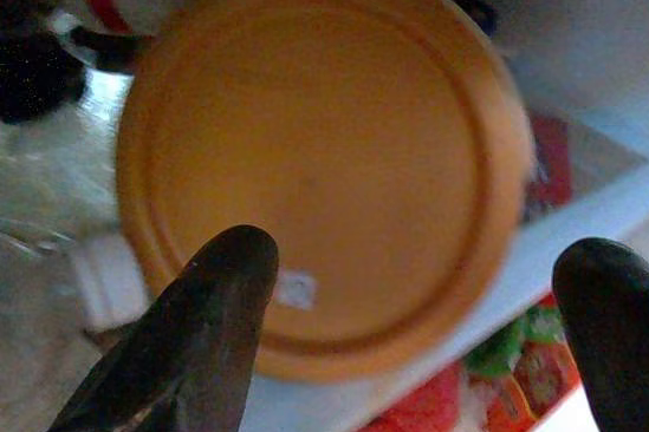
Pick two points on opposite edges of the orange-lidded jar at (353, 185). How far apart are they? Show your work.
Physical size ~ 12.2 cm
Edge pixels: (154, 42), (488, 283)
Apparent size = sqrt((488 - 154)**2 + (283 - 42)**2) = 412 px
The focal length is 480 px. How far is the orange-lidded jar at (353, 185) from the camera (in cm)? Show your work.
Distance = focal length * physical size / apparent size = 480 * 12.2 / 412 = 14.2 cm
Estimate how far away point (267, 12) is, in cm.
13.8
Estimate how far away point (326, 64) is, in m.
0.14
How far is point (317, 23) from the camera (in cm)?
13.7
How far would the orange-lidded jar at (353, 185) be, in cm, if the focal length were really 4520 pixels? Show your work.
Distance = focal length * physical size / apparent size = 4520 * 12.2 / 412 = 133.8 cm
